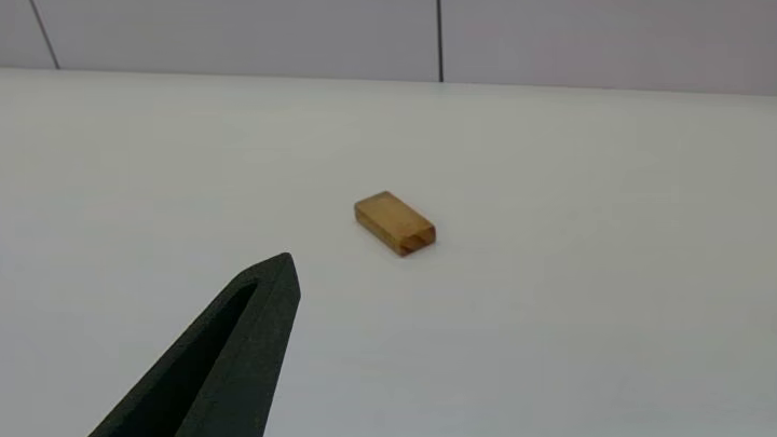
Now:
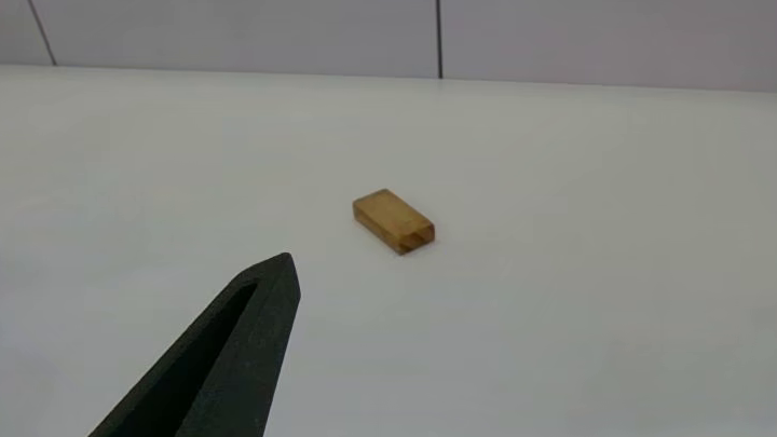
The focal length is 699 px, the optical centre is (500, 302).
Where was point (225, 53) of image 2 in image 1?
[225, 56]
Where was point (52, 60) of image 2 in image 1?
[54, 63]
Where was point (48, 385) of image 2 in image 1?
[49, 385]
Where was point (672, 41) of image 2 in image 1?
[672, 45]
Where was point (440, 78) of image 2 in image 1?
[441, 81]
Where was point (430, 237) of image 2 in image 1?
[431, 239]
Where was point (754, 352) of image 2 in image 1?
[754, 352]
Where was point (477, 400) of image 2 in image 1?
[478, 400]
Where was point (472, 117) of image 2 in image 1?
[472, 119]
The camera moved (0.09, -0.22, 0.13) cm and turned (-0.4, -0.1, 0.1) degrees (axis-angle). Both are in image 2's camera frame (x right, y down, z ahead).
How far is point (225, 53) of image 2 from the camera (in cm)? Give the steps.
In image 1: (225, 56)
Lens distortion: small
Corrected for the turn = (225, 56) rotated by (0.4, 0.1, -0.1) degrees = (225, 51)
Parallax in y = 51 - 53 = -2 px, too small to triangulate
Depth by eye ~ 65.3 cm
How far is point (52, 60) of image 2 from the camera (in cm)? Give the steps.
In image 1: (54, 63)
Lens distortion: small
Corrected for the turn = (54, 63) rotated by (0.4, 0.1, -0.1) degrees = (54, 59)
Parallax in x = 54 - 52 = 2 px, too small to triangulate
Depth by eye ~ 66.5 cm
